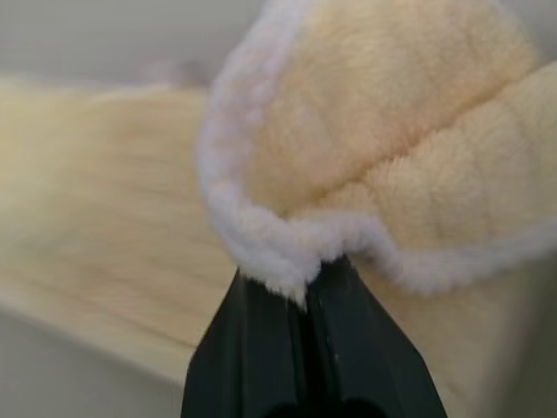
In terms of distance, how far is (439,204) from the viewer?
101 mm

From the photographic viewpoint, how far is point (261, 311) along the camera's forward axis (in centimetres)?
6.7

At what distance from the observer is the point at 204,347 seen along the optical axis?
0.215 ft

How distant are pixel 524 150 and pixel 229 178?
0.066 meters

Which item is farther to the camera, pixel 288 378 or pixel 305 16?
pixel 305 16

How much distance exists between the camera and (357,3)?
0.105 m

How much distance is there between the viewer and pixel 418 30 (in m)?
0.108

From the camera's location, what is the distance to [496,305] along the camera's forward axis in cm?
10.5

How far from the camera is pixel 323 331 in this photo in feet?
0.218

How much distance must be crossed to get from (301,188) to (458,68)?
0.149ft

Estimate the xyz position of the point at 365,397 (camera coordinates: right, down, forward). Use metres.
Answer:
(0.011, 0.023, 0.060)

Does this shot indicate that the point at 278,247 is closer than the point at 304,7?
Yes

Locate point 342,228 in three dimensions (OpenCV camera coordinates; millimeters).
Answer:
(10, 3, 80)

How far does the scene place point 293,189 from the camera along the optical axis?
97 millimetres

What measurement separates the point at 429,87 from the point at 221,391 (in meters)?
0.078

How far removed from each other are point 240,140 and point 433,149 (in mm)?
42

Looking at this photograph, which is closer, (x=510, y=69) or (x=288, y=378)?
(x=288, y=378)

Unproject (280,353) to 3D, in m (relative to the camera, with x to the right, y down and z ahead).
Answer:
(0.000, 0.019, 0.063)

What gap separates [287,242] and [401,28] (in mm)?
61

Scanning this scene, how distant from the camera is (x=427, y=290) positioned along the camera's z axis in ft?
0.329
